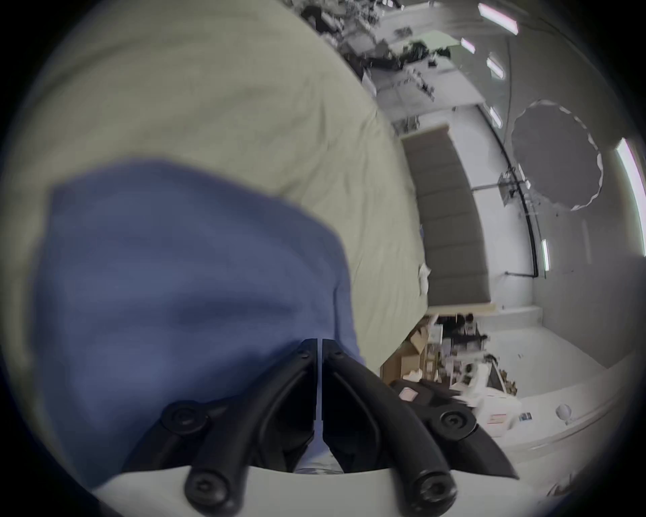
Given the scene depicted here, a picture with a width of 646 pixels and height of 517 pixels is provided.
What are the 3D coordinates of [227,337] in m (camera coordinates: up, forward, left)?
(-0.053, 0.112, 0.064)

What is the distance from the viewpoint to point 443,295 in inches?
34.18

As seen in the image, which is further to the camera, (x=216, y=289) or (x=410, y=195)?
(x=410, y=195)

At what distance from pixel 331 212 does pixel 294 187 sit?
66 mm

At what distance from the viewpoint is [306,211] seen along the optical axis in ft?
0.626

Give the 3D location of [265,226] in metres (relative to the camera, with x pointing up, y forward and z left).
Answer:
(0.027, 0.147, 0.046)

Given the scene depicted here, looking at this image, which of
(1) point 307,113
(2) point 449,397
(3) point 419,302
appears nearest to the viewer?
(2) point 449,397

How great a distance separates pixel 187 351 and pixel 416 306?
72.4 cm

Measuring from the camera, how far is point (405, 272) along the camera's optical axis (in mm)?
536

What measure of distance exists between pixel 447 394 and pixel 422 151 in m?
1.278

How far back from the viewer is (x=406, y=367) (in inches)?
54.70

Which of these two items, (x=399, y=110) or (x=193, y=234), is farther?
(x=399, y=110)

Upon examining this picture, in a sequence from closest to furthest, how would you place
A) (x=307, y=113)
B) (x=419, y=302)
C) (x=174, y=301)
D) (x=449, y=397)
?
(x=174, y=301) → (x=449, y=397) → (x=307, y=113) → (x=419, y=302)

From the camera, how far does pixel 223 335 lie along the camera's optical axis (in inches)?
4.34

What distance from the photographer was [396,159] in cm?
71.5

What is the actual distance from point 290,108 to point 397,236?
41.3 cm

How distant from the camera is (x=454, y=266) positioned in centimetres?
84.9

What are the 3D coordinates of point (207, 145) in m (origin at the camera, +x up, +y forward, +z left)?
(0.087, 0.111, 0.088)

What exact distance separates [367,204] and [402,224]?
0.277 m

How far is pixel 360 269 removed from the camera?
0.927 ft

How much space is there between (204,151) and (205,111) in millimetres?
45

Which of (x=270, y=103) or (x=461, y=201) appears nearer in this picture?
(x=270, y=103)

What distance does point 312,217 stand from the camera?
0.190 meters
